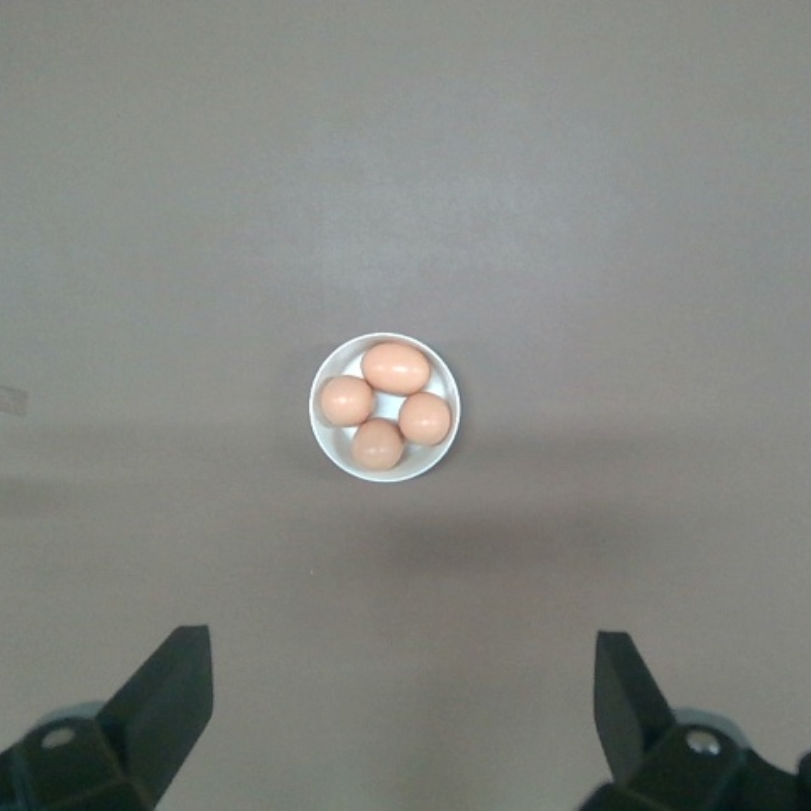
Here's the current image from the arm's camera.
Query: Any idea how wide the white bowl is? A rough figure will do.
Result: 5 inches
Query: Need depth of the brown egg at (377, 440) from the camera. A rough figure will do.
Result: 20 inches
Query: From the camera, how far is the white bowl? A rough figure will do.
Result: 21 inches
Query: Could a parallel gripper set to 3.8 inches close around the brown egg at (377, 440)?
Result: Yes
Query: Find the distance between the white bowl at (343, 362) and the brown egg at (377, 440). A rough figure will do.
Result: 3 inches
